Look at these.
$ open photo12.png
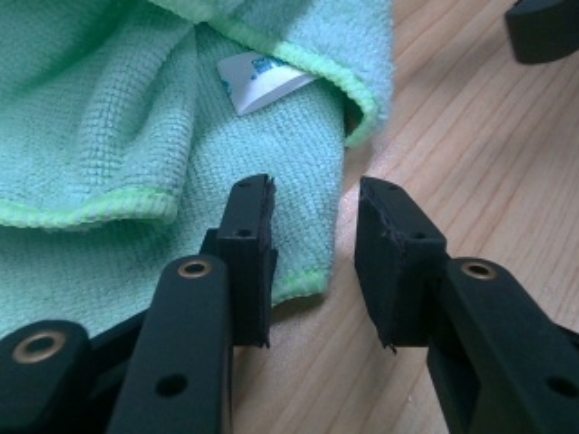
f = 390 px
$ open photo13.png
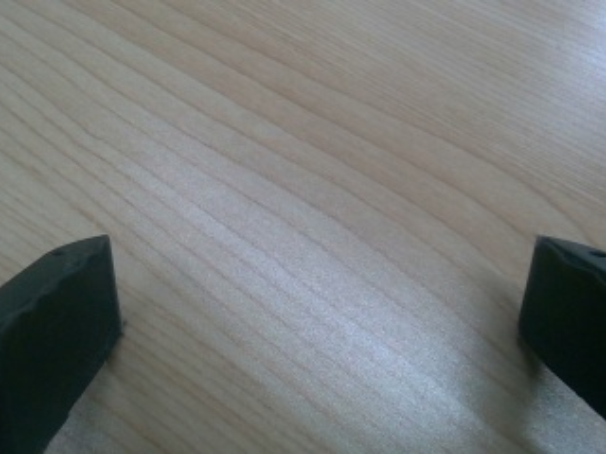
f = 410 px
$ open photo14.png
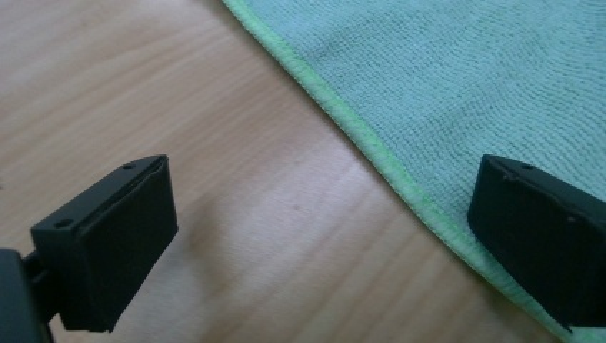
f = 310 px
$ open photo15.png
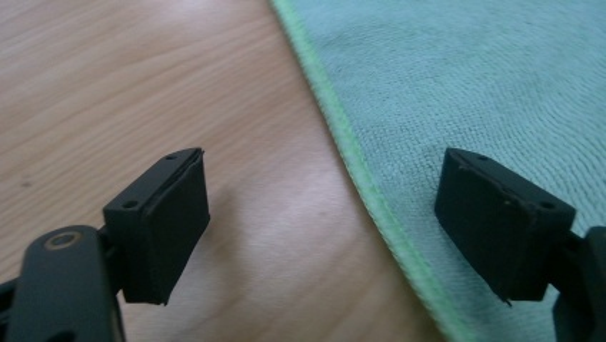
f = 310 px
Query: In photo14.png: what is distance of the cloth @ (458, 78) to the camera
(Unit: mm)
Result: 117 mm
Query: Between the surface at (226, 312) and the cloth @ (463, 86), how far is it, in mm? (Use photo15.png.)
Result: 120 mm
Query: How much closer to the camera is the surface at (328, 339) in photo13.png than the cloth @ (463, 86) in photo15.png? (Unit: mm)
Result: 26 mm
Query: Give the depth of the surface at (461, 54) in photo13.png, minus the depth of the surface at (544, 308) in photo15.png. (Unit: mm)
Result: 60 mm
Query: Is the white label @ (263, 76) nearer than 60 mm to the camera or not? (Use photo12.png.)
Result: no
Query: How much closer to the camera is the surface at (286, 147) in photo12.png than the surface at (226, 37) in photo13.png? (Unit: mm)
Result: 21 mm
